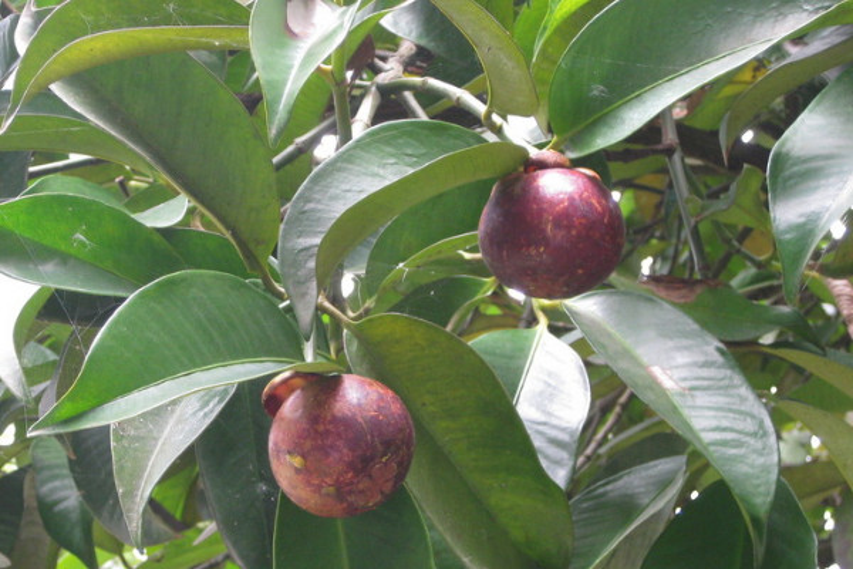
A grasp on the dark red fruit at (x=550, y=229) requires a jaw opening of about 2.4 inches.
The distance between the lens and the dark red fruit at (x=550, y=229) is 24.6 inches.
